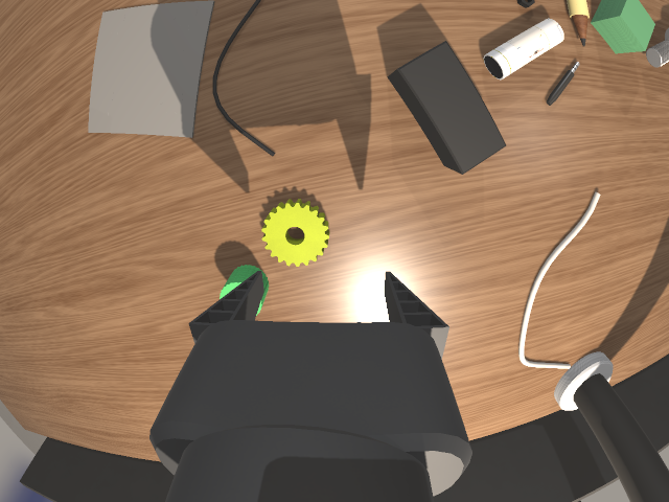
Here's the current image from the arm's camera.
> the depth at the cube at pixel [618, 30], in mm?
143
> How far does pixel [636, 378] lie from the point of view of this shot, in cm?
37.7
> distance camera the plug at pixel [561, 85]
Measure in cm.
18.3
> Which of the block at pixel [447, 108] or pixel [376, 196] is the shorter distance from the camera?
block at pixel [447, 108]
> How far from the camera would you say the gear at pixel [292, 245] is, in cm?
23.1
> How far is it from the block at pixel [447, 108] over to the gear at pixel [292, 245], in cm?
14.0
